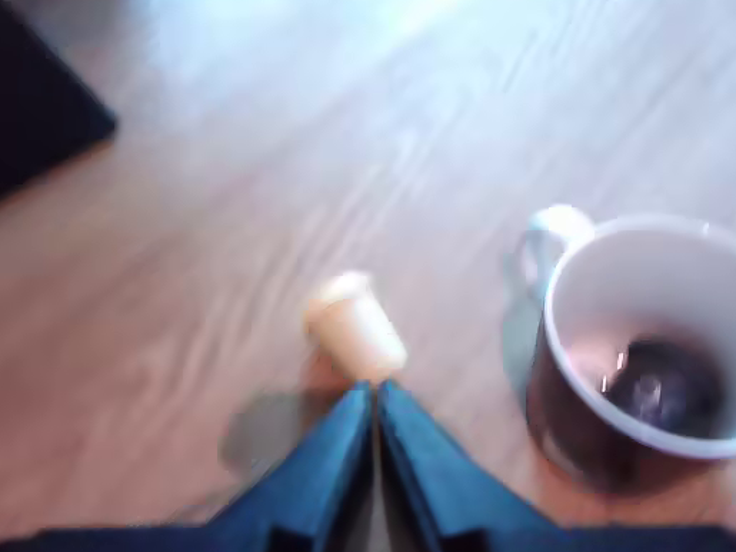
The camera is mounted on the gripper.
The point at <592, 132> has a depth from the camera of three hundred sixty-one millimetres.
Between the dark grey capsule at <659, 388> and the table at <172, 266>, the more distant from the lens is the table.
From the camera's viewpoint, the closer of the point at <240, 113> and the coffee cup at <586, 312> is the coffee cup at <586, 312>.
